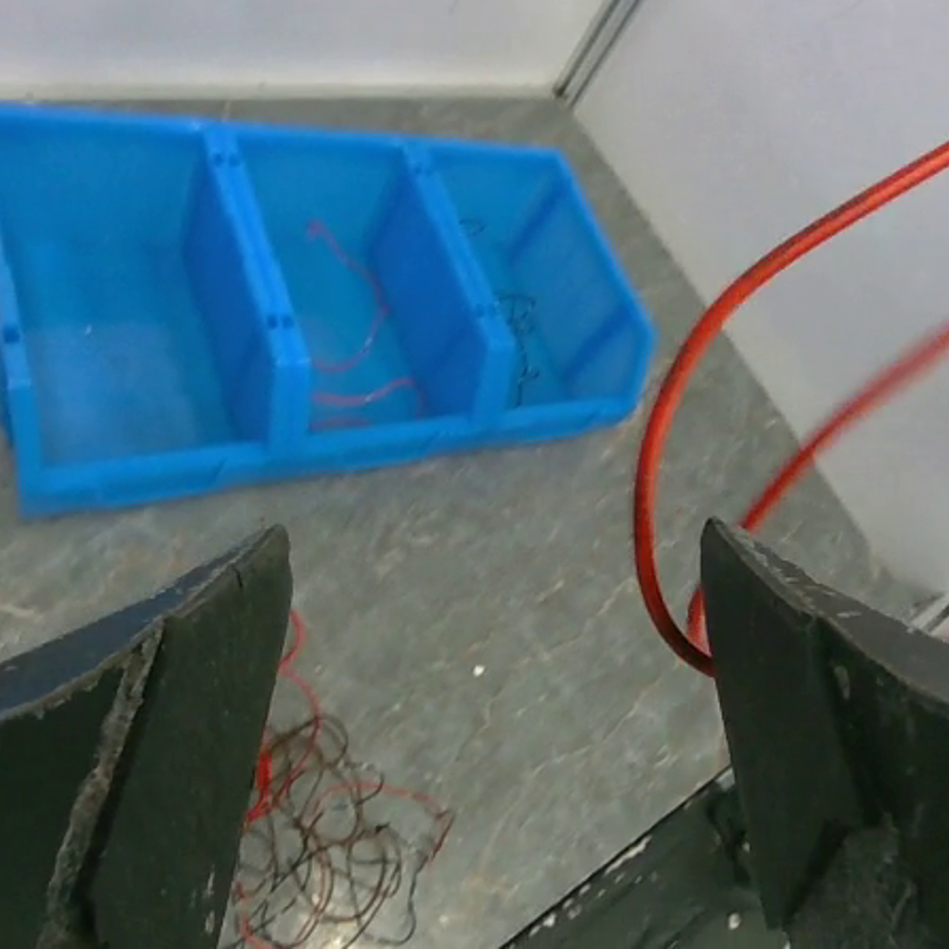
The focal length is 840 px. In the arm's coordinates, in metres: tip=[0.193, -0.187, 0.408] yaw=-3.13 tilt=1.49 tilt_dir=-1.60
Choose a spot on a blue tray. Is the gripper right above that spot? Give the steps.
Blue tray: pixel (234, 302)
Where the gripper would land: (187, 862)
Offset right in the image ~ -0.045 m, ignoring height (the point only appears right of the landing spot because of the viewpoint)
Offset up in the image ~ 0.319 m
Image right, in the arm's axes = (cos(yaw), sin(yaw)) = (cos(-3.13), sin(-3.13)) = (-1.000, -0.012)
Image up, in the arm's axes = (-sin(yaw), cos(yaw)) = (0.012, -1.000)
Move = offset right * image right + offset up * image up = -0.045 * (-1.000, -0.012) + 0.319 * (0.012, -1.000) = (0.049, -0.318) m
New position = tip + move = (0.193, -0.187) + (0.049, -0.318) = (0.242, -0.505) m
Distance to move = sqrt(0.049**2 + (-0.318)**2) = 0.322 m
Lined up (within 0.02 m)? 0.322 >= 0.02, so no
